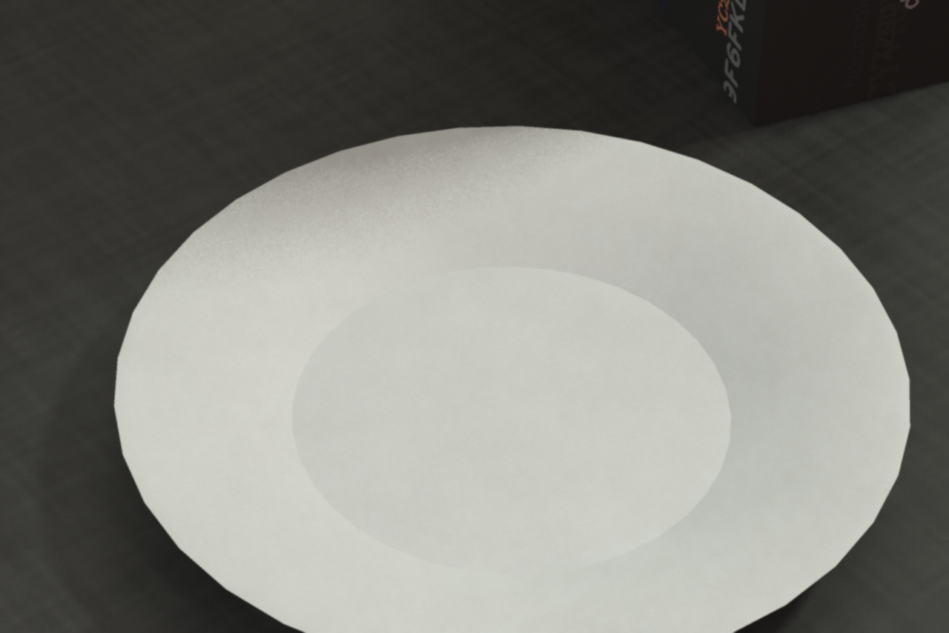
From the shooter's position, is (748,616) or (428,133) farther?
(428,133)

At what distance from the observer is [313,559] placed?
1.565ft

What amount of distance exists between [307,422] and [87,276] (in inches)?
2.88

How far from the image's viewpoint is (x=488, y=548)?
0.489 metres

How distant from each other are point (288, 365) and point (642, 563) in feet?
0.305

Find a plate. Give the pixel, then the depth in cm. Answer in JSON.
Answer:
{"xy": [512, 391], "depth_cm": 52.3}

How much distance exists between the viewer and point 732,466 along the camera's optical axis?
0.505 m

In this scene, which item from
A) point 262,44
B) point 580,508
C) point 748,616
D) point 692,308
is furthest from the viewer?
point 262,44

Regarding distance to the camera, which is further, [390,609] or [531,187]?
[531,187]

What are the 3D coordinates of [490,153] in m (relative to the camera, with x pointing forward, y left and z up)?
(0.566, -0.004, 0.037)

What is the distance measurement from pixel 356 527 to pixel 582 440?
0.052 meters

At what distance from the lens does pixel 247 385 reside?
0.517 meters

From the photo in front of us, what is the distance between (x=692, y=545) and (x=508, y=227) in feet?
0.339

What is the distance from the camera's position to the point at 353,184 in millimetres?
558

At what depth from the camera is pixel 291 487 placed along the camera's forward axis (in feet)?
1.633

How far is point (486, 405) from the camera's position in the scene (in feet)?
1.704

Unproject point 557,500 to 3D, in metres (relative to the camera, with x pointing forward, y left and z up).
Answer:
(0.499, -0.017, -0.037)

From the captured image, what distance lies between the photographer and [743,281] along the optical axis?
1.768ft
